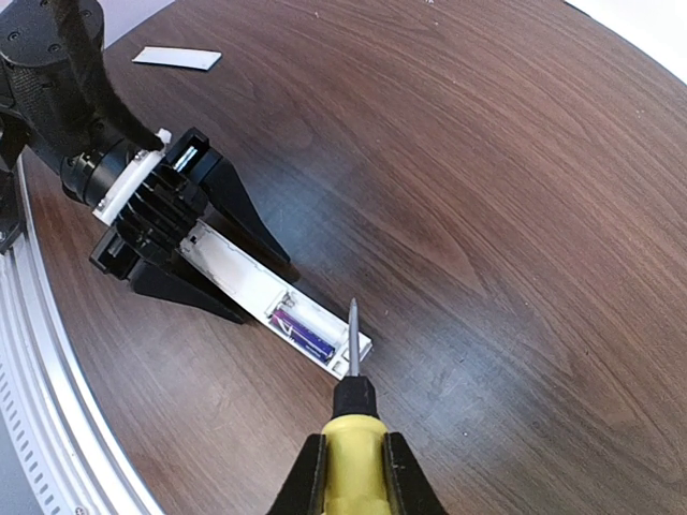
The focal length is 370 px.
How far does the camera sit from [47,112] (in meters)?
0.130

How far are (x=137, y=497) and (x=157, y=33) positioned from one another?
21.92 inches

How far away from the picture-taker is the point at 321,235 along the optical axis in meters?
0.256

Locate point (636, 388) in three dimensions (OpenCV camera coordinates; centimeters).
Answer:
(20.2, 9.4, 18.9)

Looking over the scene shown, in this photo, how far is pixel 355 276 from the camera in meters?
0.243

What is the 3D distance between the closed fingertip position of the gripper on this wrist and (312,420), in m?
0.129

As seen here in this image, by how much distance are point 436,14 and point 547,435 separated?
0.430 m

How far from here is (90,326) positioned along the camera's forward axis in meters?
0.247

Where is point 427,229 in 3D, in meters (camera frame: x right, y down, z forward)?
(0.055, -0.018, 0.251)

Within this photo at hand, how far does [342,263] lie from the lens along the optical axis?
0.247m

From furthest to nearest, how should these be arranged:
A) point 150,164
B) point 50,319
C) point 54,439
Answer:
point 50,319, point 54,439, point 150,164

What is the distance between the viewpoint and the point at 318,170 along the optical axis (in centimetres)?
27.9

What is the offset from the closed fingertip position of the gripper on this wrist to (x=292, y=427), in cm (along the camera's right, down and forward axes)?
(-3.7, 5.3, 11.6)

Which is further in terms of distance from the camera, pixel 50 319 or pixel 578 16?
pixel 578 16

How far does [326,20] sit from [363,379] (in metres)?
0.404

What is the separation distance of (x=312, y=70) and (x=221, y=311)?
24.8 centimetres

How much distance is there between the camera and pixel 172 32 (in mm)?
402

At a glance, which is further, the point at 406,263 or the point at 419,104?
the point at 419,104

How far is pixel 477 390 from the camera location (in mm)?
206

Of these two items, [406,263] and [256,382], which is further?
[406,263]

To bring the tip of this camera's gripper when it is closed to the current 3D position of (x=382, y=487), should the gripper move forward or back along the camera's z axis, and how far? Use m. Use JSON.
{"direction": "back", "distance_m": 0.028}

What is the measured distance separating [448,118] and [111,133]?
256mm

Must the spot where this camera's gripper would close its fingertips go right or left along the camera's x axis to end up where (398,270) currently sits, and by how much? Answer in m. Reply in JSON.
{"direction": "right", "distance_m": 0.032}

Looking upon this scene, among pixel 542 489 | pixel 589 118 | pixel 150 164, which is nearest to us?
pixel 150 164

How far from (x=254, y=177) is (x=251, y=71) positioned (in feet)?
0.469

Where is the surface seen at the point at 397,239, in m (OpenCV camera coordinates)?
(0.034, -0.011, 0.250)

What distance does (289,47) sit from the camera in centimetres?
34.7
